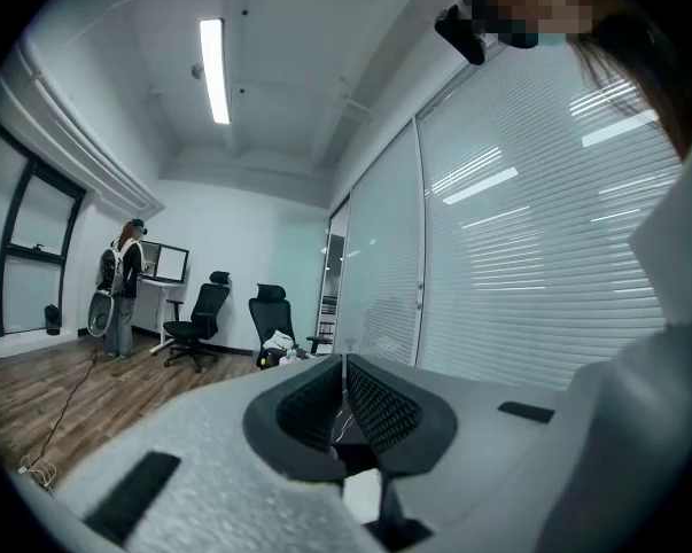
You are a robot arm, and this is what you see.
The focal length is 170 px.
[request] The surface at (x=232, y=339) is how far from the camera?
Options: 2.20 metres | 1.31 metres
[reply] 2.20 metres
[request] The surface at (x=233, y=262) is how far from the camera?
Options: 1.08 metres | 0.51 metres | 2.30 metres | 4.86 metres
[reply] 2.30 metres
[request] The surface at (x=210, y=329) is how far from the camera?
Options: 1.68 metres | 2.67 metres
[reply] 1.68 metres
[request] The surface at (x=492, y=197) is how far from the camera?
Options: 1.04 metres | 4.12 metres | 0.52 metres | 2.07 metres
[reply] 0.52 metres
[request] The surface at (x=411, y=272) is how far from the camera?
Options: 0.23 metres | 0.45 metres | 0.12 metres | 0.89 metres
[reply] 0.89 metres
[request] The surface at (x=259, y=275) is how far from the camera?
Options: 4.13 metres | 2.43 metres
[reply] 2.43 metres
